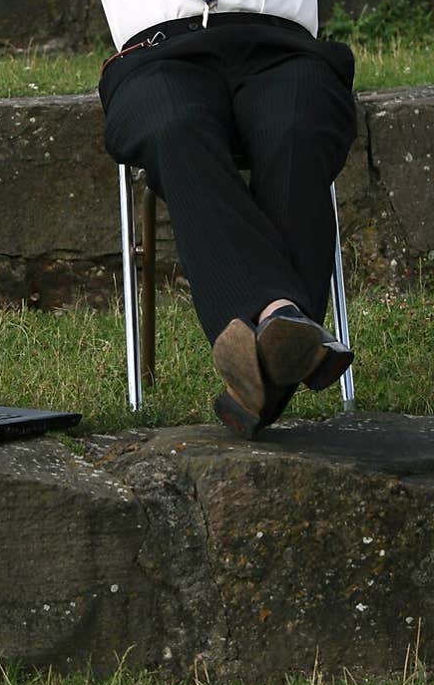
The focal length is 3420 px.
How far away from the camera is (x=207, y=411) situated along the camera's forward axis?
297 inches

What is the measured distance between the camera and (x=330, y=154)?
22.7 ft

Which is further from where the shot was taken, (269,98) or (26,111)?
(26,111)

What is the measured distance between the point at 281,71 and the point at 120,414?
33.1 inches

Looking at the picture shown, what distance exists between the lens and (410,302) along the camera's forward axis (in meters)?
9.21

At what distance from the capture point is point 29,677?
21.4ft

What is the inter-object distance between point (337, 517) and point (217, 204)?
650 millimetres

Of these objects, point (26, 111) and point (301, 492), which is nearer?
point (301, 492)

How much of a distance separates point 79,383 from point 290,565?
4.84 ft

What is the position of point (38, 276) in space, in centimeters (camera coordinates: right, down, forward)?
(-51, -19, 968)

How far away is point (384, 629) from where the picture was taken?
21.9 ft

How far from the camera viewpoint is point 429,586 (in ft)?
22.0

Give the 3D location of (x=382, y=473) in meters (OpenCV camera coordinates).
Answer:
(0.32, 0.25, 6.69)

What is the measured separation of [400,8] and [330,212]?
5717 mm

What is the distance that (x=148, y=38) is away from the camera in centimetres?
748

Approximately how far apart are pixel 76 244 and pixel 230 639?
3.12m

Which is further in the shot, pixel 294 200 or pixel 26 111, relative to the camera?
pixel 26 111

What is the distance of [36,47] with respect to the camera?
1182cm

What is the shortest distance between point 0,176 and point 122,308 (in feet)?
1.62

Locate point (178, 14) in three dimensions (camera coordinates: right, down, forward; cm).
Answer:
(-8, -72, 748)

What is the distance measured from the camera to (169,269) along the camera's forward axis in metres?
9.79
